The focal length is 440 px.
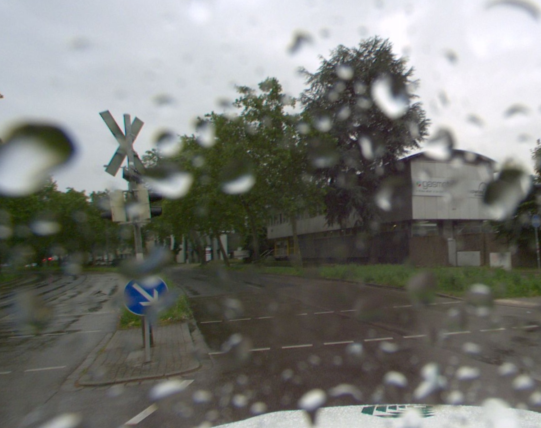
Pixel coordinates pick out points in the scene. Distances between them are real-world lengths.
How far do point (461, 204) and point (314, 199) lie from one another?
48.3ft

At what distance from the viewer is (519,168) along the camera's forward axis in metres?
24.0

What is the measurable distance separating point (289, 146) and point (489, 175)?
64.3 feet

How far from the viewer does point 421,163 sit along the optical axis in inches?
1335

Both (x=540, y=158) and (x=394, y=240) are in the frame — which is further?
(x=394, y=240)

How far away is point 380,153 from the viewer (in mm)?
31200

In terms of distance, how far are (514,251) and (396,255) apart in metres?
11.7

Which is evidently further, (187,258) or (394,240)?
(394,240)

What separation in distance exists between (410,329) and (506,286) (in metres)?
5.89

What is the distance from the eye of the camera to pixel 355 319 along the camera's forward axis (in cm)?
951

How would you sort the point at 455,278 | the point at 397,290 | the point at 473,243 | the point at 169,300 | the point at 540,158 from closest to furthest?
the point at 169,300 → the point at 455,278 → the point at 397,290 → the point at 540,158 → the point at 473,243

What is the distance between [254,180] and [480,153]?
19740 millimetres

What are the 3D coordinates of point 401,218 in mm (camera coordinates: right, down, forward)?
(10839, 323, 35104)

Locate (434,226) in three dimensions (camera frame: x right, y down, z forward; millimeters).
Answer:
(14062, 979, 35714)

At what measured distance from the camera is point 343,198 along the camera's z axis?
106 feet

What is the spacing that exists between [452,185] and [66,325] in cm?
3287

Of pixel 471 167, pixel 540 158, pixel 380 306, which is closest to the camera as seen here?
pixel 380 306

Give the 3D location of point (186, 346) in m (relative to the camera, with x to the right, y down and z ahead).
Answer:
(-1.15, 1.94, 6.97)

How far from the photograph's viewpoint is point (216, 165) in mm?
39383

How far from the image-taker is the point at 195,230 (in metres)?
7.25

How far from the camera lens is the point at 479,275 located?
44.7ft

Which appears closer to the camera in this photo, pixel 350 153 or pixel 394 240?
pixel 350 153

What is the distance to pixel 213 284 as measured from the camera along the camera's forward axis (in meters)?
7.13
